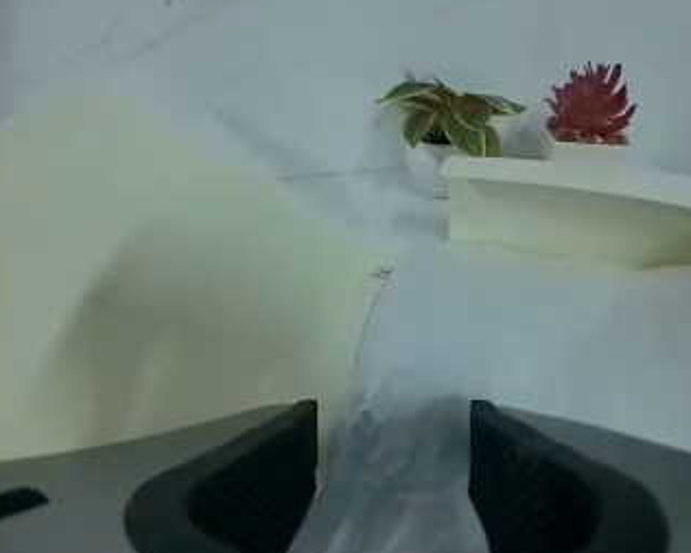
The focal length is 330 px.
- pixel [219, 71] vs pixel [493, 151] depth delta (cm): 6.8
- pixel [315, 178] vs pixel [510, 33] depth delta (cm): 11.7
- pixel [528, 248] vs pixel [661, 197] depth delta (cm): 7.4
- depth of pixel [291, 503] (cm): 9.4
